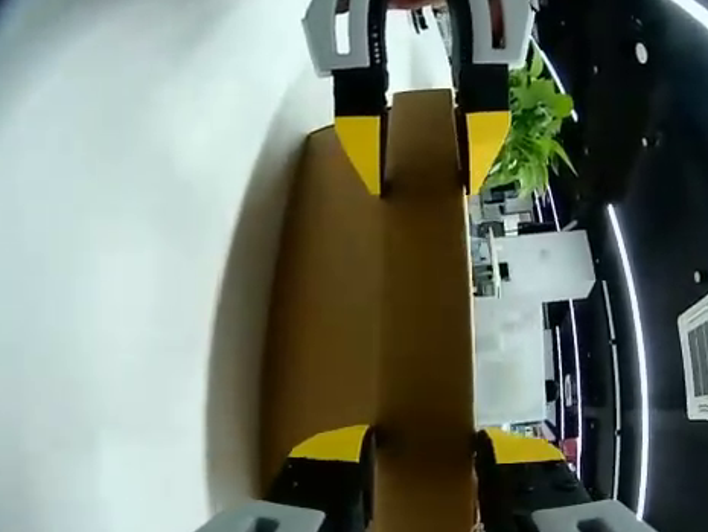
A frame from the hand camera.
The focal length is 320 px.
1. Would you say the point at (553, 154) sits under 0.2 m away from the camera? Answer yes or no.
No
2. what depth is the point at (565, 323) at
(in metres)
~4.82 m
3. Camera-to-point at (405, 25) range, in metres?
~0.62 m
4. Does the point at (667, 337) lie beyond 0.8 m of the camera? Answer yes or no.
Yes
